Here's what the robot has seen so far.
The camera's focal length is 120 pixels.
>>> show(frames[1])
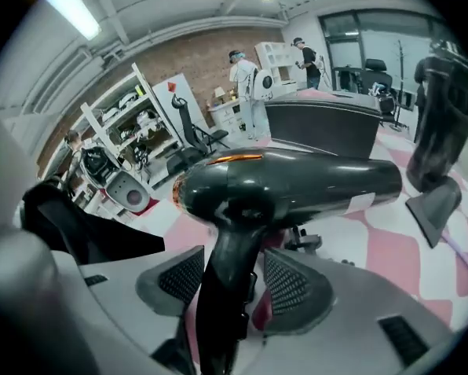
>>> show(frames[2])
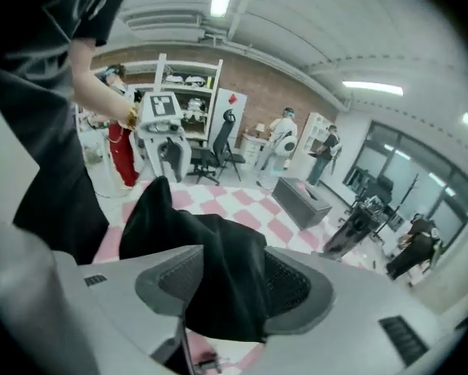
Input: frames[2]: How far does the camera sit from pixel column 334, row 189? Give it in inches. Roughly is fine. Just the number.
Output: 123
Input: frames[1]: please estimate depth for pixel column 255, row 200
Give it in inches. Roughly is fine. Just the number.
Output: 4
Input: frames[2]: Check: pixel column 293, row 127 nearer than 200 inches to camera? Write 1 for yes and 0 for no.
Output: 1
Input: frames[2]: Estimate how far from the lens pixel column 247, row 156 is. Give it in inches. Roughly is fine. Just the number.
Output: 109
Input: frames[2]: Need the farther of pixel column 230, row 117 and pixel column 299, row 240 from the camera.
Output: pixel column 230, row 117
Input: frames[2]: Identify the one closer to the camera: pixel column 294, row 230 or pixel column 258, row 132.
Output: pixel column 294, row 230
